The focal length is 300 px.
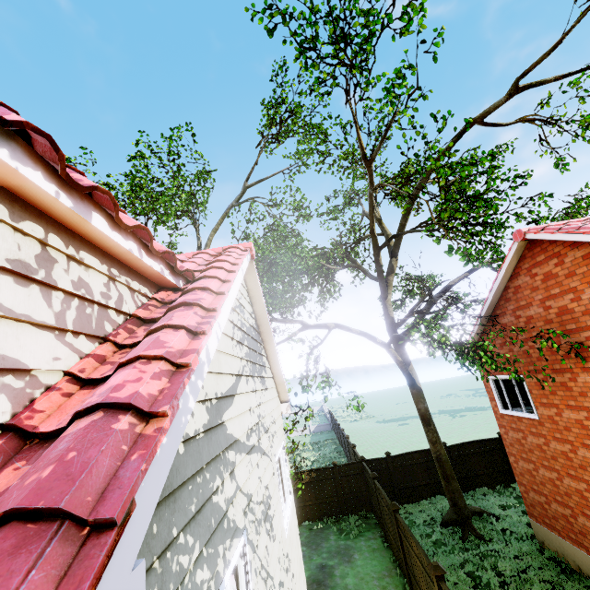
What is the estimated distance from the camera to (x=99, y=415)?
132cm

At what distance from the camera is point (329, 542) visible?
13.0m

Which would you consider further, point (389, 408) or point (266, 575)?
point (389, 408)

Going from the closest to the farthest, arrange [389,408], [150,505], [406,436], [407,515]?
[150,505] → [407,515] → [406,436] → [389,408]

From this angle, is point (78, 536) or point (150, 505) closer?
point (78, 536)

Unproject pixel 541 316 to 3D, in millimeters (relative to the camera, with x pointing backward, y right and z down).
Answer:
(-8711, 7282, 640)

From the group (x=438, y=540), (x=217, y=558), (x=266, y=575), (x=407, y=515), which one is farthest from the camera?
(x=407, y=515)

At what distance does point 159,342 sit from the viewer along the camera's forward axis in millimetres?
1921

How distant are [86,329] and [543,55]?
13.0m

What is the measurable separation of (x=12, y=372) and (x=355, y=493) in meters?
17.7

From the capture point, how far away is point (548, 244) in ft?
26.5

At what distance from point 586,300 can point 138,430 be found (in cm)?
991

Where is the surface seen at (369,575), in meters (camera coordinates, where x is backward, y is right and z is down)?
(-10.46, 2.63, 9.95)

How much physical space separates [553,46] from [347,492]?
19.3 meters

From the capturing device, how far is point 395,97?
6.52 m

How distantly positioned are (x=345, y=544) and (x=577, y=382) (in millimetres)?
11036

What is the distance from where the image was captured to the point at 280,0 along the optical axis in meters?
6.46

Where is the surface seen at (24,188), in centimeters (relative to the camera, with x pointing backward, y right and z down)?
(-161, -148, -58)

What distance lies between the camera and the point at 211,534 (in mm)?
2350

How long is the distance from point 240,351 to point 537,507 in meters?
12.8

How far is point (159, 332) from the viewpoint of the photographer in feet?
6.88

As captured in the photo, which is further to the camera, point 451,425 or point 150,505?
point 451,425

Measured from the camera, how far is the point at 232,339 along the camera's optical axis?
418 cm
